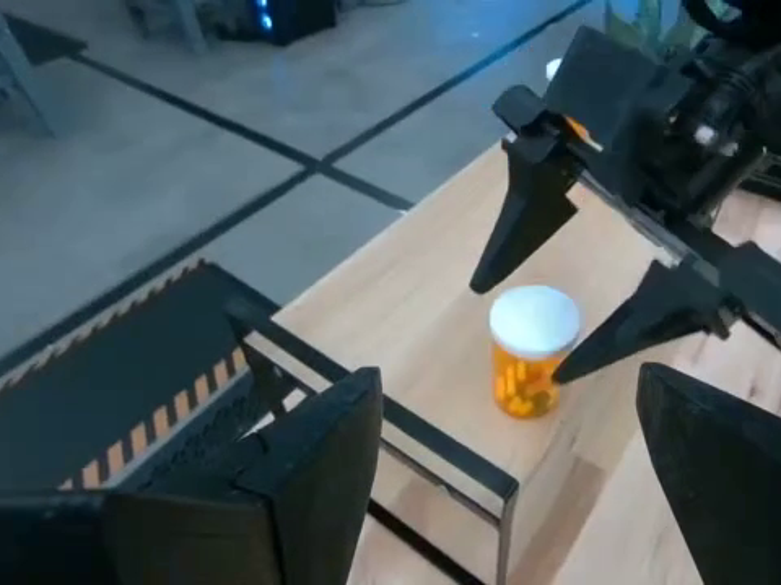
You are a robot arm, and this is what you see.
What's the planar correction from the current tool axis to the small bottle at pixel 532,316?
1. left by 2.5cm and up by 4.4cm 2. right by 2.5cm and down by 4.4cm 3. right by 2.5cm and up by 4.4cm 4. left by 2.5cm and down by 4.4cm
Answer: 2
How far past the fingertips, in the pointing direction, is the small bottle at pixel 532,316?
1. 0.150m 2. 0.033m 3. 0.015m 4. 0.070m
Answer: 1
